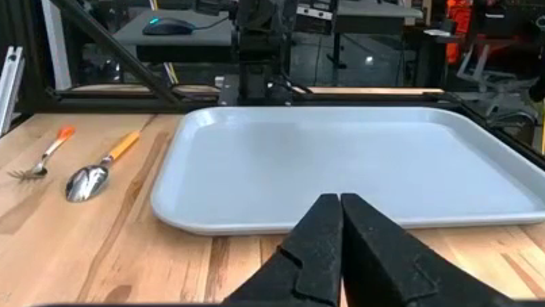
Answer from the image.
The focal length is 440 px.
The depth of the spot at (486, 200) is 49cm.
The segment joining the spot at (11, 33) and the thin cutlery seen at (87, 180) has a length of 34cm.
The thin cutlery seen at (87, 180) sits 51cm from the camera.
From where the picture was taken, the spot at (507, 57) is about 245cm away.
